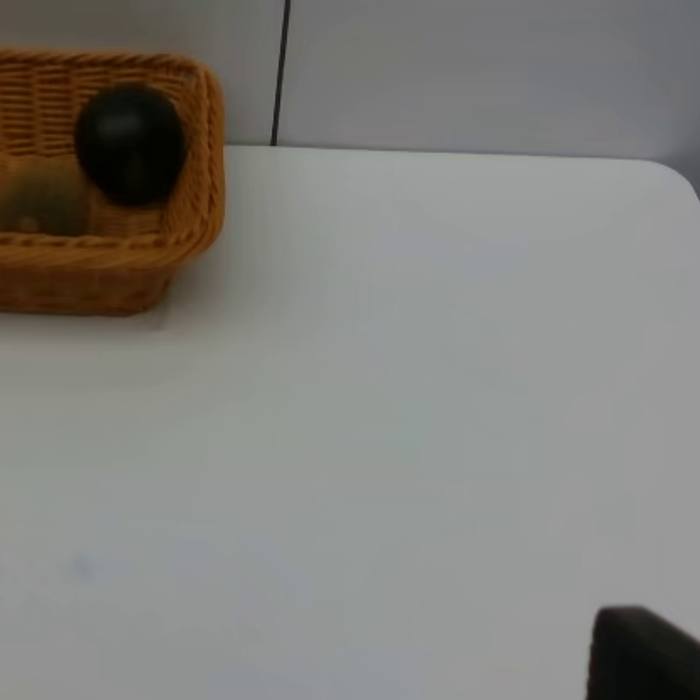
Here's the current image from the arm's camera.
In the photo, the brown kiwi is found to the left of the gripper.
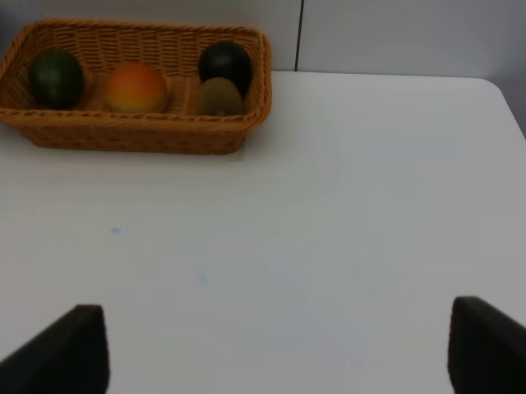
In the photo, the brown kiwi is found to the left of the gripper.
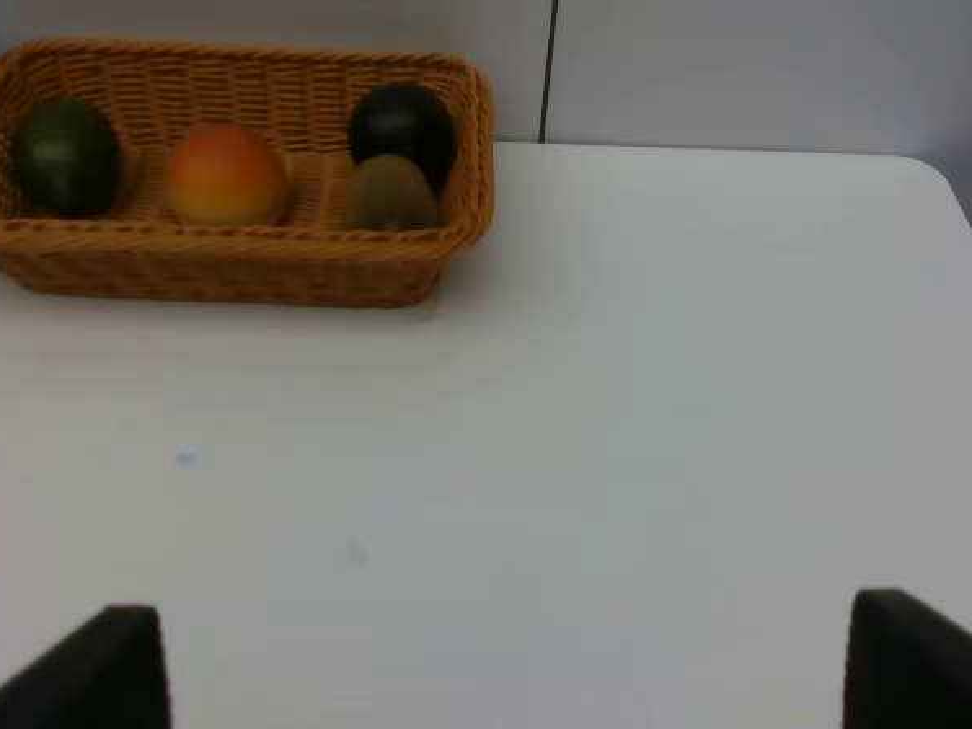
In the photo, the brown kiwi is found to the left of the gripper.
